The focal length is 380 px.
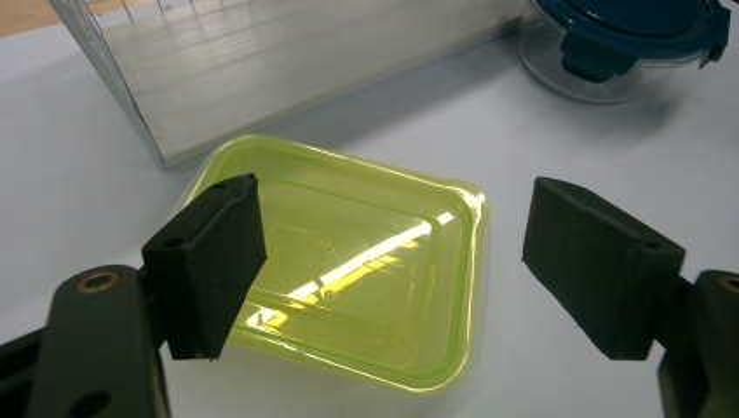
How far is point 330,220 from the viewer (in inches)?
7.88

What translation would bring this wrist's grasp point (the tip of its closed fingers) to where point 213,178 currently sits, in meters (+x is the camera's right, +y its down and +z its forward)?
(-0.089, -0.012, 0.096)

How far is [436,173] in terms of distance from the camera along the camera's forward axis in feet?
0.900

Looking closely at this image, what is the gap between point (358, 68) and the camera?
30.7 centimetres

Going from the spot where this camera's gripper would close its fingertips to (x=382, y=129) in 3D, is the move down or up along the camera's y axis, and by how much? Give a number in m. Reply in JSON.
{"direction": "up", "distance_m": 0.056}

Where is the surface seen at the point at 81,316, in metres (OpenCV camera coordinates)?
(-0.047, 0.017, 0.061)

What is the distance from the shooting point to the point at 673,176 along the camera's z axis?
29.1 centimetres

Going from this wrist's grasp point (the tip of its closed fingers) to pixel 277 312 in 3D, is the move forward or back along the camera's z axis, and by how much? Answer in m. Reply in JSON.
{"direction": "forward", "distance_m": 0.071}

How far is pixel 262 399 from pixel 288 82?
22.0 cm

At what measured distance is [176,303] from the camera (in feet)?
0.242

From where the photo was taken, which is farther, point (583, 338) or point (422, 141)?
point (422, 141)

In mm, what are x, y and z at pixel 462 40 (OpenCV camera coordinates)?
(83, -151, 338)

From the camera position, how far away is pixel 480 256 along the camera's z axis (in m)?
0.191

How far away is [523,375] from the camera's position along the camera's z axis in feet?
0.681

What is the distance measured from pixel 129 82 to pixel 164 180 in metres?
0.090

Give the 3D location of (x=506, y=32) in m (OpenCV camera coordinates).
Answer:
(0.132, -0.172, 0.365)

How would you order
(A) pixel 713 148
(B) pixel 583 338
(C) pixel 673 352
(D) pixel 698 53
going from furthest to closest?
(A) pixel 713 148
(D) pixel 698 53
(B) pixel 583 338
(C) pixel 673 352

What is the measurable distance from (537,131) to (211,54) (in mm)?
269

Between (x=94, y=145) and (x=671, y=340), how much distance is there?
0.321 metres

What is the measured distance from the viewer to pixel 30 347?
0.062 m

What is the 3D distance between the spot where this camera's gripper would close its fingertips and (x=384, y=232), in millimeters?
94

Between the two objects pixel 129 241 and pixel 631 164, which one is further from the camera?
pixel 631 164

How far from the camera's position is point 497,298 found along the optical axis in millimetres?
229

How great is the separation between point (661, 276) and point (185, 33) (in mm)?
355

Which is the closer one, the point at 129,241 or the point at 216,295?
the point at 216,295

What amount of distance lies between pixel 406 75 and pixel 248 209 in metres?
0.262

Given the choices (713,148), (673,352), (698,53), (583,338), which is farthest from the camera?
(713,148)
